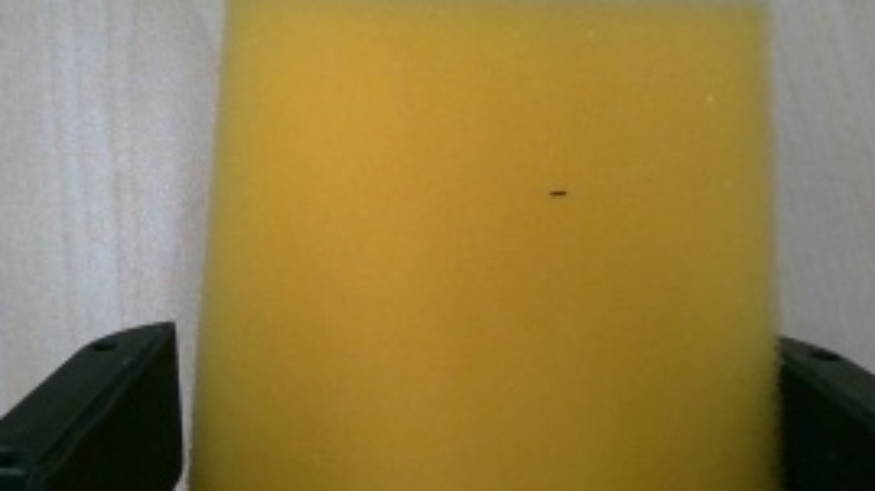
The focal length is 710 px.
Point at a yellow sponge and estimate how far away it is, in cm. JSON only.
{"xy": [483, 489], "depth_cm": 7.1}
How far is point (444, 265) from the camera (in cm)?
7.2
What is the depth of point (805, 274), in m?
0.12
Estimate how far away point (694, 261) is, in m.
0.07
